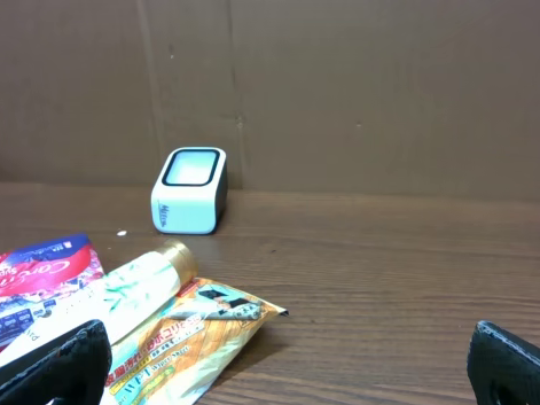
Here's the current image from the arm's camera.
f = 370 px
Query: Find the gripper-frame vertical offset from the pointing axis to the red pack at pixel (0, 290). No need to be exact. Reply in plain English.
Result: The gripper's vertical error to the red pack at pixel (0, 290), expressed in its own frame, is 5 in down.
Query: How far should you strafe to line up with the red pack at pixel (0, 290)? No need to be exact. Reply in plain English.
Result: For the fingers to line up with the red pack at pixel (0, 290), the hand should shift 10 in to the left.
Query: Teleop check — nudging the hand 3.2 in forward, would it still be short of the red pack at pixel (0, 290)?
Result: Yes.
